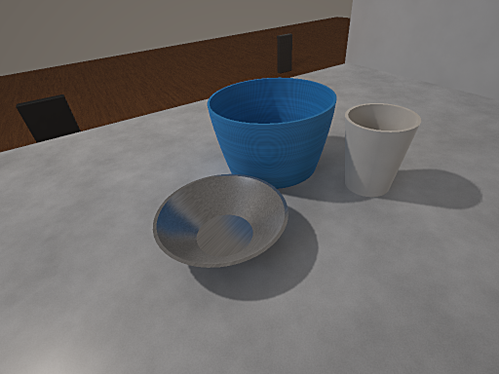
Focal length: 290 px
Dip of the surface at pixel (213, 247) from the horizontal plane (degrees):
0 deg
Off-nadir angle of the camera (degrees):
53 deg
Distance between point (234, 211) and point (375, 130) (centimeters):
16 centimeters
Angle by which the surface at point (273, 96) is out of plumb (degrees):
8 deg
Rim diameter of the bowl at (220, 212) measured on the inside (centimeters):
11 centimeters
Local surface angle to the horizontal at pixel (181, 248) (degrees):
43 deg
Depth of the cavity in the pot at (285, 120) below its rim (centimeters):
9 centimeters
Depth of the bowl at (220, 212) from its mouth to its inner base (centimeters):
3 centimeters
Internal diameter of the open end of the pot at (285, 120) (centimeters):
14 centimeters
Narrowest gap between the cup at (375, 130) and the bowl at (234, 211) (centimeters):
9 centimeters
